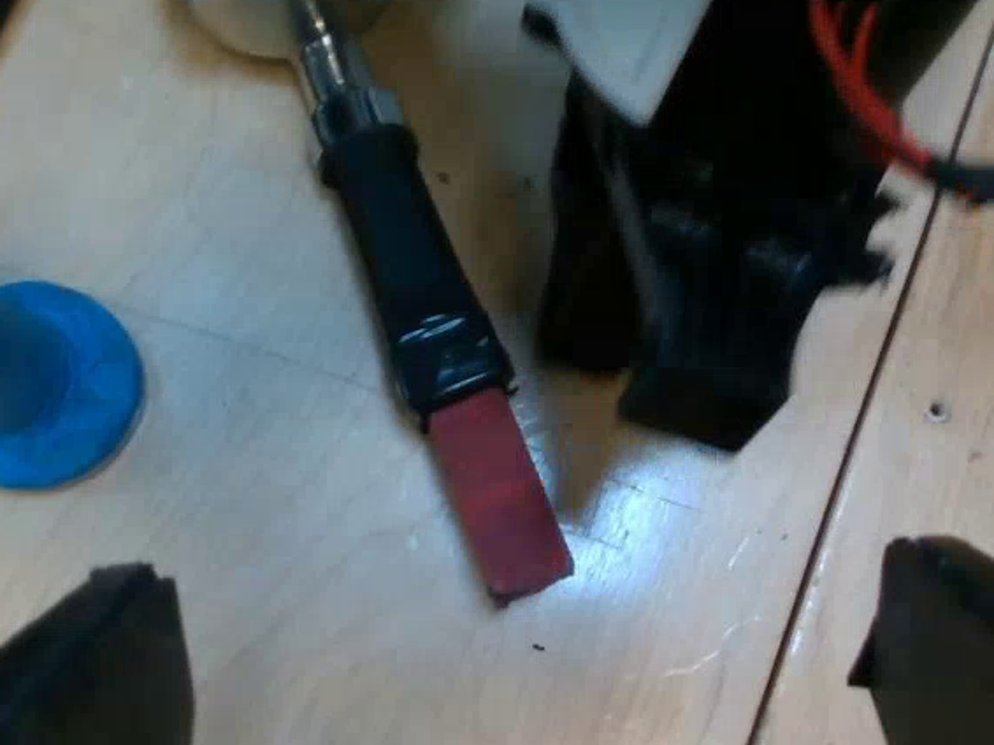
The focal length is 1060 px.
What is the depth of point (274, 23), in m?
0.264
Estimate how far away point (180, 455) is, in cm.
26.6
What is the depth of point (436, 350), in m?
0.246
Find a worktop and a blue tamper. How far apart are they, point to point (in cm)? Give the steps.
Worktop: pixel (190, 209), depth ≈ 27.9 cm
Blue tamper: pixel (23, 376), depth ≈ 22.7 cm
Gap across the image ≈ 4.9 cm
Depth gap = 27.9 - 22.7 = 5.2 cm
Distance = sqrt(gap across the image^2 + depth gap^2) = sqrt(4.9^2 + 5.2^2) = 7.1 cm
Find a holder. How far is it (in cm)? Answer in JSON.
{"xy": [339, 78], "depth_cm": 26.9}
